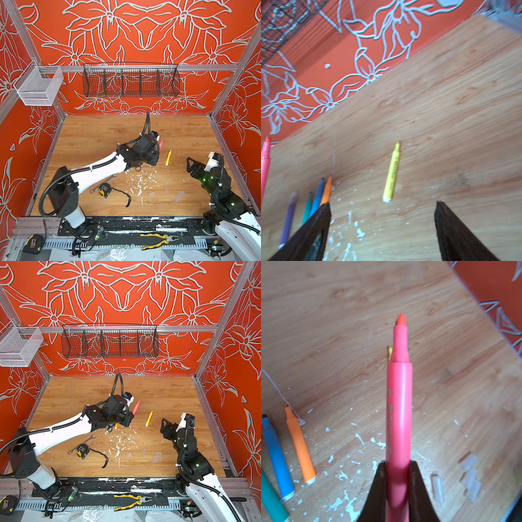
Operator: Tell me which way, left or right, the TCP should go for the blue felt-tip pen seen at 317,196.
A) right
B) left
Robot: B
